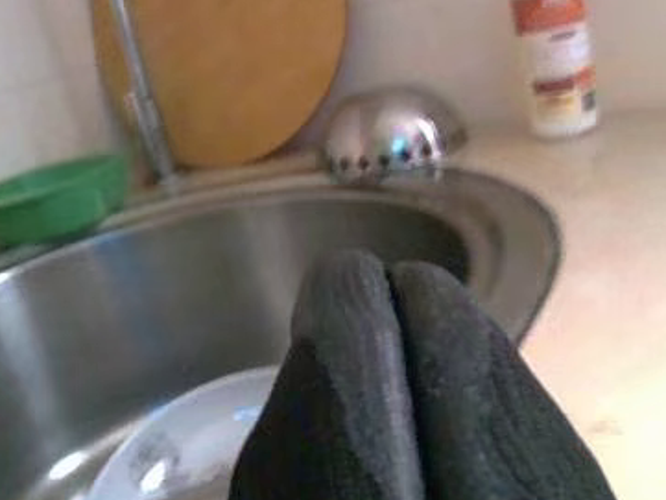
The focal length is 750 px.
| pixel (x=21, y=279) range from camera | 0.56 m |
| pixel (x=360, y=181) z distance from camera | 0.58 m |
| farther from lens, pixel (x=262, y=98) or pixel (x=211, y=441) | Pixel (x=262, y=98) |
